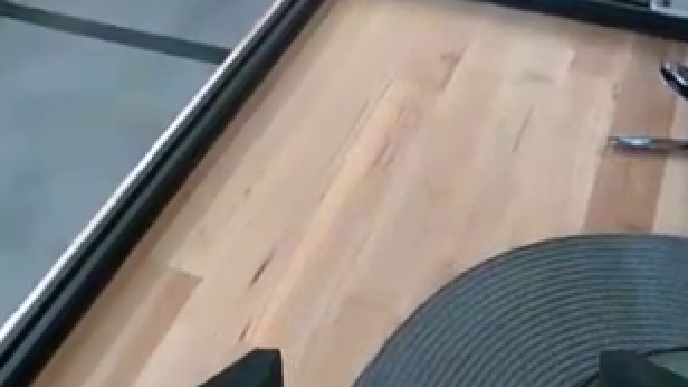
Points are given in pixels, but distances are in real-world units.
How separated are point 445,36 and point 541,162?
0.555 ft

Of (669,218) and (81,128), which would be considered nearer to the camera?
(669,218)

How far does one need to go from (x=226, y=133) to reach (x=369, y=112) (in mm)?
111

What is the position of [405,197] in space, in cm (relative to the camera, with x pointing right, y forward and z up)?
(4.4, 50.9, -0.4)

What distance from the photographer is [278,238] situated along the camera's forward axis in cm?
48.8

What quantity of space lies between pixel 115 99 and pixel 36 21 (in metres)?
0.475

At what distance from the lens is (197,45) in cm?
200.6

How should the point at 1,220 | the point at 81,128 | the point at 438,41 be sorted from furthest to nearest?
the point at 81,128, the point at 1,220, the point at 438,41

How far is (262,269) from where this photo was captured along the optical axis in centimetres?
47.0

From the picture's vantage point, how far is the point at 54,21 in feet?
6.995

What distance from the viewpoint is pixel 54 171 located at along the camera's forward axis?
1.694 metres

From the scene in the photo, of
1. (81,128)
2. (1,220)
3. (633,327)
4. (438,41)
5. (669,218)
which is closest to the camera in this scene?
(633,327)

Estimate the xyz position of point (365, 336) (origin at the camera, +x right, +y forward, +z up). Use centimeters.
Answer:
(1.3, 43.1, -8.6)

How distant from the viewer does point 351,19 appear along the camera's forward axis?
0.666 meters

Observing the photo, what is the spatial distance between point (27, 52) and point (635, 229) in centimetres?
191.7

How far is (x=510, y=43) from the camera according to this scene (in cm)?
62.9

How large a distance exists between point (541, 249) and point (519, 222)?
29 millimetres

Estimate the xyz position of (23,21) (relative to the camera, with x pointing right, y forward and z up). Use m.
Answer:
(-0.912, 2.139, 0.486)

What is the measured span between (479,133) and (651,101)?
0.143 m

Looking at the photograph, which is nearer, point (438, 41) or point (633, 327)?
point (633, 327)

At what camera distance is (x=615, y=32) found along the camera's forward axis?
2.085 feet

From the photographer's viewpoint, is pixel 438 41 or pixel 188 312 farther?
pixel 438 41

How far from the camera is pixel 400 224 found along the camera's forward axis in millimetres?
491
